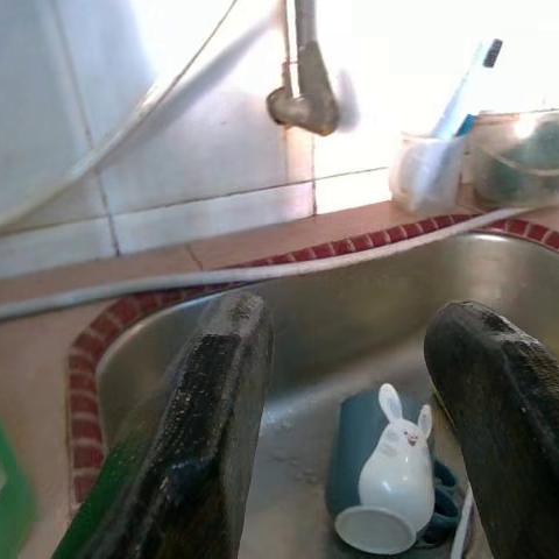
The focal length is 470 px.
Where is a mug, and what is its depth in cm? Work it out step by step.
Pixel: (388, 492)
Edge pixels: (325, 494), (431, 456)
Apparent size = sqrt((431 - 325)^2 + (494 - 456)^2) = 113 px
Physical size: about 8.3 cm
Distance from the camera = focal length * physical size / apparent size = 470 * 8.3 / 113 = 34.5 cm
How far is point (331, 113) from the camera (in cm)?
36.5
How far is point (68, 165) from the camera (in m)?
0.36
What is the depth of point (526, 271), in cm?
45.7
